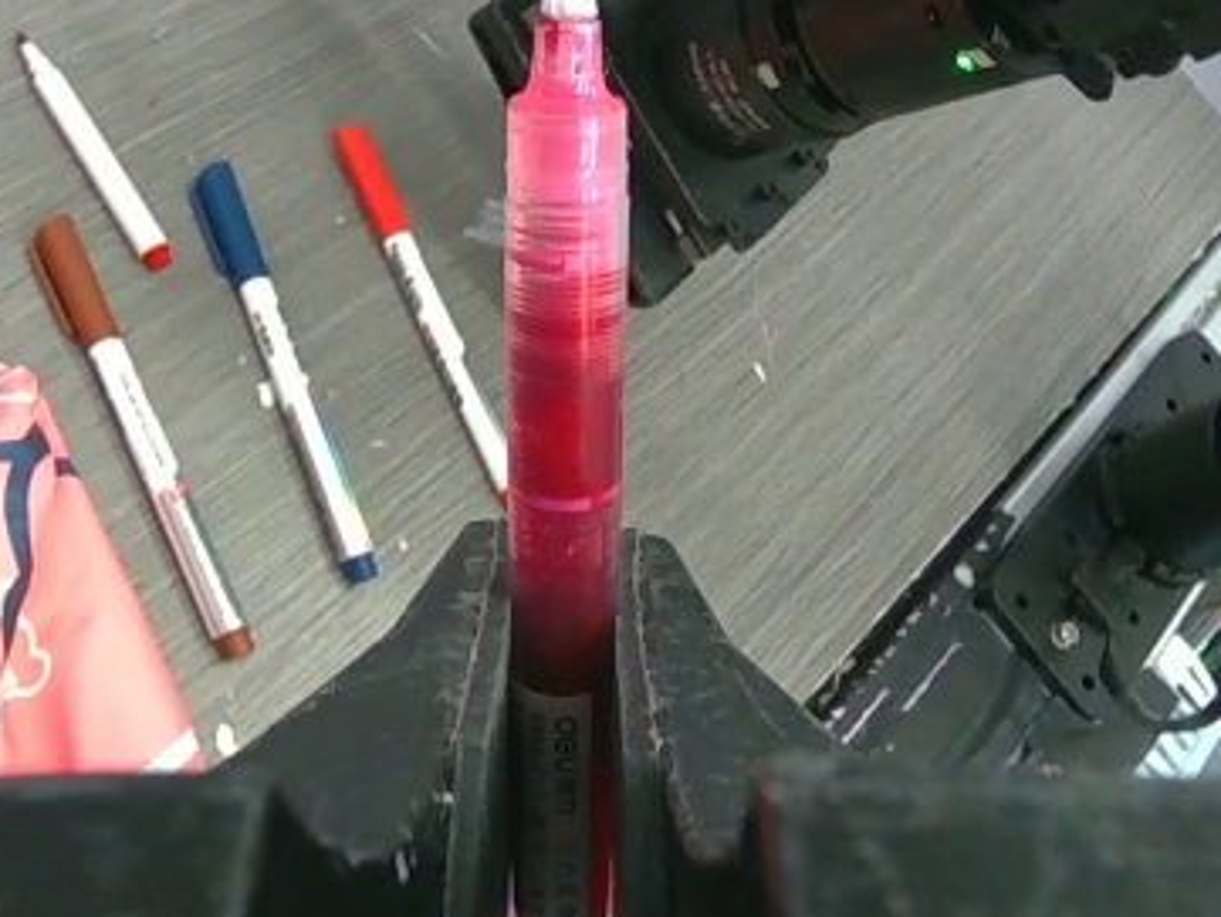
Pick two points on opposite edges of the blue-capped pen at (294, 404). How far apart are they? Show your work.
Actual span ≈ 13.9 cm
Opposite edges: (206, 169), (361, 581)
Apparent span = √((361 - 206)² + (581 - 169)²) = 440 px
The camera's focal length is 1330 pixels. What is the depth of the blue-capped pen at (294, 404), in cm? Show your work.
Depth = focal length · actual span / apparent span = 1330 · 13.9 / 440 = 42.0 cm
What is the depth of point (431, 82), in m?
0.48
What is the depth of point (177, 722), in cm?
34.7
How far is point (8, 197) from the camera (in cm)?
39.8
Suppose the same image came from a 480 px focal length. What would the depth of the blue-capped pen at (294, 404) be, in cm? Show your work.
Depth = focal length · actual span / apparent span = 480 · 13.9 / 440 = 15.2 cm
